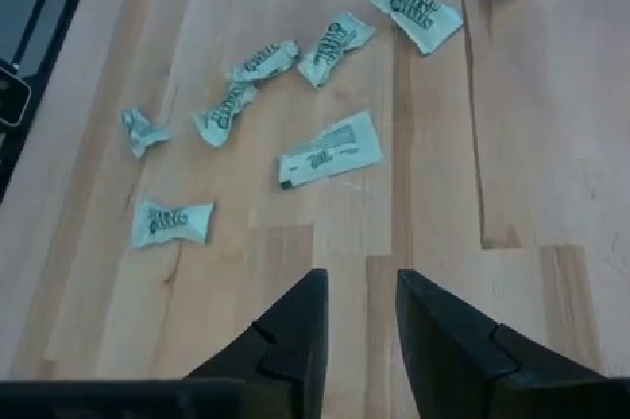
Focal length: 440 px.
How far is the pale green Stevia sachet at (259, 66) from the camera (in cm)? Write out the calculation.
True size ~ 4.8 cm
Edge pixels: (234, 80), (297, 48)
Apparent size = sqrt((297 - 234)**2 + (80 - 48)**2) = 71 px
Distance = focal length * true size / apparent size = 440 * 4.8 / 71 = 29.7 cm
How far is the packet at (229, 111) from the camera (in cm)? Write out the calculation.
True size ~ 4.9 cm
Edge pixels: (201, 135), (255, 89)
Apparent size = sqrt((255 - 201)**2 + (135 - 89)**2) = 71 px
Distance = focal length * true size / apparent size = 440 * 4.9 / 71 = 30.4 cm
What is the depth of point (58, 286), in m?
0.293
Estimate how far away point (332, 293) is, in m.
0.226
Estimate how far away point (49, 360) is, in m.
0.271
